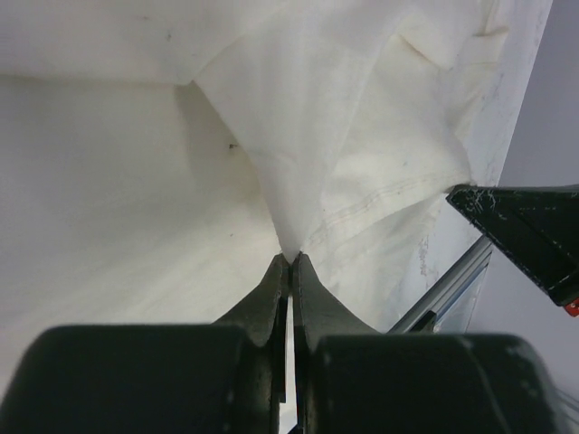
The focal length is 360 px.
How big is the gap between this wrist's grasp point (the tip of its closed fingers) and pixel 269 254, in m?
0.059

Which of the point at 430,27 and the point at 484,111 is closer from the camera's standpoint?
the point at 430,27

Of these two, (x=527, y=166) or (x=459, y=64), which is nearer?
(x=459, y=64)

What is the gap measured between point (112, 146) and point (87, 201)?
21 millimetres

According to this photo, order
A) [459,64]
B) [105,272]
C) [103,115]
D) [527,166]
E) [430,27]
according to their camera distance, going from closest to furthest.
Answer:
1. [103,115]
2. [105,272]
3. [430,27]
4. [459,64]
5. [527,166]

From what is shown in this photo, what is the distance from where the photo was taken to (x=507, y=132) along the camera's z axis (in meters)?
0.422

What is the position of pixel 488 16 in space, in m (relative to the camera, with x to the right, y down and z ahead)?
(0.150, -0.156, 0.270)

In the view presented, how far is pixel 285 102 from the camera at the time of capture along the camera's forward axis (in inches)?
5.98

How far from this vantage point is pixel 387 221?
0.292m

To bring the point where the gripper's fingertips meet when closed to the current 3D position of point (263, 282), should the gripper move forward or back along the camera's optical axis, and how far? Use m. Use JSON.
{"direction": "back", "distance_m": 0.040}

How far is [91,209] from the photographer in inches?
4.99

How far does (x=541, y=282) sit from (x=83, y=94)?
9.60 inches

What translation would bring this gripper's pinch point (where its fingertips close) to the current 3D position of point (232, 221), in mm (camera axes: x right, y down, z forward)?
(-29, -17, 27)

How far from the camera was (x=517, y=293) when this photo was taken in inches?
24.50

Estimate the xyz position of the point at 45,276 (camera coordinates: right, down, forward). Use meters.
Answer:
(-0.089, 0.021, 0.125)

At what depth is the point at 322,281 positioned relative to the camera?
259 millimetres

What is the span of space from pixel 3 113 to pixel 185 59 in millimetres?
59

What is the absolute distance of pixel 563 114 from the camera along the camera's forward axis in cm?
45.6

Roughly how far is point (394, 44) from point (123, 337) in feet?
0.723

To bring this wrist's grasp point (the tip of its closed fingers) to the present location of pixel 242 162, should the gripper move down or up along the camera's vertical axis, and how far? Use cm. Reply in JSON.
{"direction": "up", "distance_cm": 4.5}

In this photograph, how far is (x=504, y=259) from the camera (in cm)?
62.0

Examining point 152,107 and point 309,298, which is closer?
point 309,298

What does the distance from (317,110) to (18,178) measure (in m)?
0.116

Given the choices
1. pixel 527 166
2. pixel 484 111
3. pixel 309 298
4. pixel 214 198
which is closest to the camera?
pixel 309 298

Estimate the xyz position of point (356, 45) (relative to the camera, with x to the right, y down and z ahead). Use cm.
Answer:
(3.0, -8.4, 17.0)

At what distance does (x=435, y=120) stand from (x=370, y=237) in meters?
0.102

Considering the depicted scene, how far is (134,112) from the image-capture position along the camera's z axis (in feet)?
0.406
